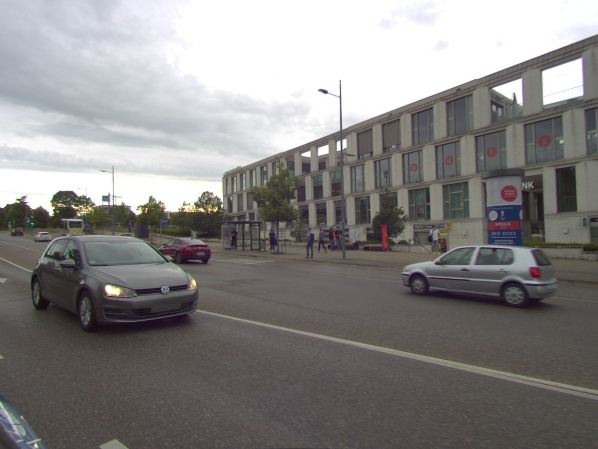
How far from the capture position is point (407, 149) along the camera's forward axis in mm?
40237

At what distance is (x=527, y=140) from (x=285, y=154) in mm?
36814

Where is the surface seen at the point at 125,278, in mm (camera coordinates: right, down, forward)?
(-3134, 950, 6734)

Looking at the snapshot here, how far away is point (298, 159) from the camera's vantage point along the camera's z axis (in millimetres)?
57528

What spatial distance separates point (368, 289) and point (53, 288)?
834cm

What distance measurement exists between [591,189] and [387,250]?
1515 centimetres

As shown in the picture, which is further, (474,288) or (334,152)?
(334,152)

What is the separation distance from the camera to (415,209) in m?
39.9

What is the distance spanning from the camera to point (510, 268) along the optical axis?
27.9ft

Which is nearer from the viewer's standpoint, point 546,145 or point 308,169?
point 546,145

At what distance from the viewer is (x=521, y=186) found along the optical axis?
1580 centimetres

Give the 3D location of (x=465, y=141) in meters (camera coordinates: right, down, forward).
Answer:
(15.52, -7.46, 34.66)

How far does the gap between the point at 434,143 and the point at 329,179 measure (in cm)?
1710

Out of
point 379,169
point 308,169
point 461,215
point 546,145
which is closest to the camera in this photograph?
point 546,145

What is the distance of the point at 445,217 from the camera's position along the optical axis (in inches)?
1454

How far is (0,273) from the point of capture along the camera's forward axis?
15189 millimetres

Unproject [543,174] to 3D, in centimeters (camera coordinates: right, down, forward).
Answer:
(1917, -377, 2926)

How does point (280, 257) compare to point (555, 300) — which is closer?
point (555, 300)

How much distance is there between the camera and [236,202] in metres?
75.8

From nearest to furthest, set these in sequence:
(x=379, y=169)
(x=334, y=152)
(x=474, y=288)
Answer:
1. (x=474, y=288)
2. (x=379, y=169)
3. (x=334, y=152)

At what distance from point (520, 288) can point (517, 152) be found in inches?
1070

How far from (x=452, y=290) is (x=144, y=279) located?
724 cm

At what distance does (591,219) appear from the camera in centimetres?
2675
